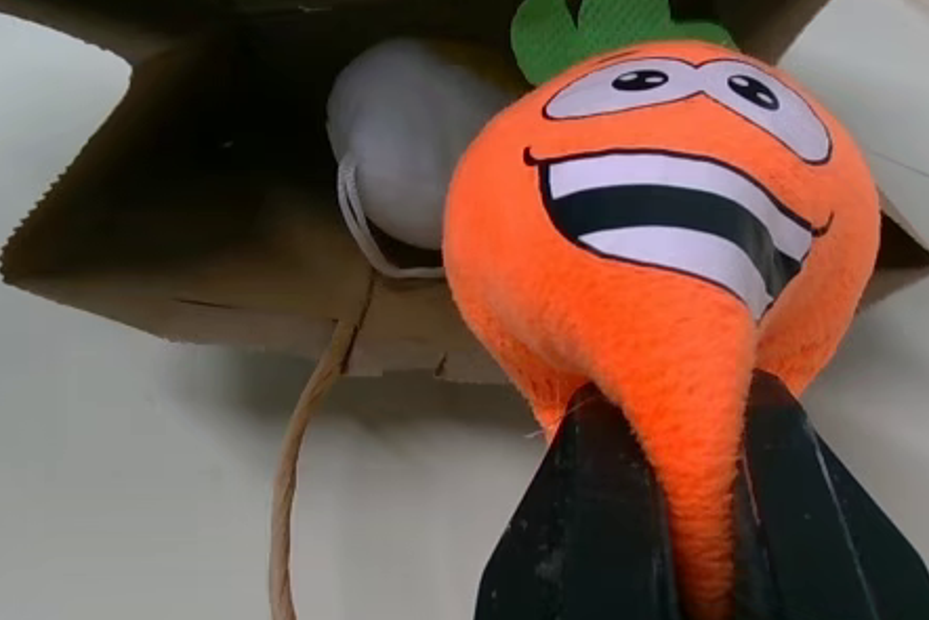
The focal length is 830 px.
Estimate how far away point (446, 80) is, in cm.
19.7
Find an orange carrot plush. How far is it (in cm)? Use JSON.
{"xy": [665, 221], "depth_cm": 8.5}
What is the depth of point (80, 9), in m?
0.204
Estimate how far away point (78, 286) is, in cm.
16.0
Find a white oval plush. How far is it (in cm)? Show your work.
Location: (406, 110)
Edge pixels: (364, 214), (440, 54)
Apparent span = √((440 − 364)² + (214 − 54)²) = 177 px
Actual span ≈ 4.4 cm
Distance from the camera = focal length × actual span ÷ apparent span = 830 × 4.4 ÷ 177 = 20.6 cm
